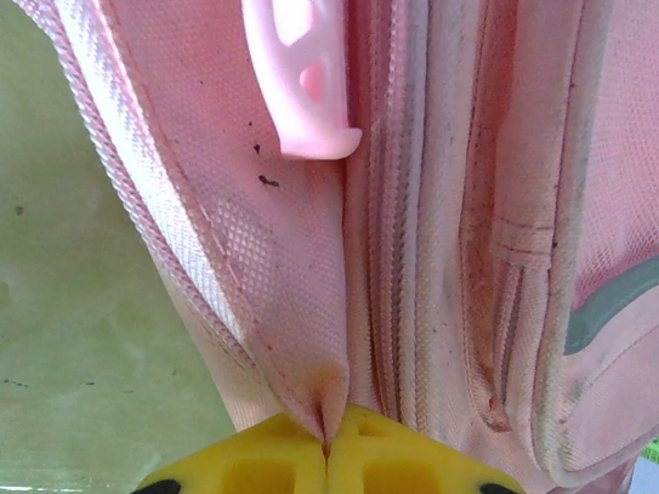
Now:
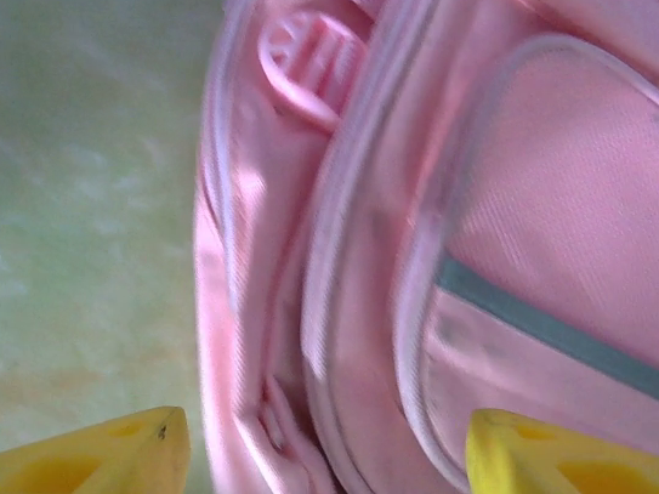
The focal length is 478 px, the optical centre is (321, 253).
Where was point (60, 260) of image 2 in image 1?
out of view
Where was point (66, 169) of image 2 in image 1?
out of view
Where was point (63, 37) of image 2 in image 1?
out of view
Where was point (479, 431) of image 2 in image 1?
on the gripper
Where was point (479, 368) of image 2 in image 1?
moved
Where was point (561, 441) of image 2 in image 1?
on the gripper
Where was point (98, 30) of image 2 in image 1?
out of view
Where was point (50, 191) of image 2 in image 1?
out of view
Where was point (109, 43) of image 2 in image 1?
out of view
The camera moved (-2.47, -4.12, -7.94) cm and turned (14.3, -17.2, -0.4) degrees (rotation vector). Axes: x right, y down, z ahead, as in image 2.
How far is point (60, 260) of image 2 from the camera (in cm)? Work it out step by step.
Same point in image 1: out of view, so can't triangulate
Estimated depth ≈ 15.3 cm
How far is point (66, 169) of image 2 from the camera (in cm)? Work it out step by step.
Same point in image 1: out of view, so can't triangulate
Estimated depth ≈ 15.3 cm
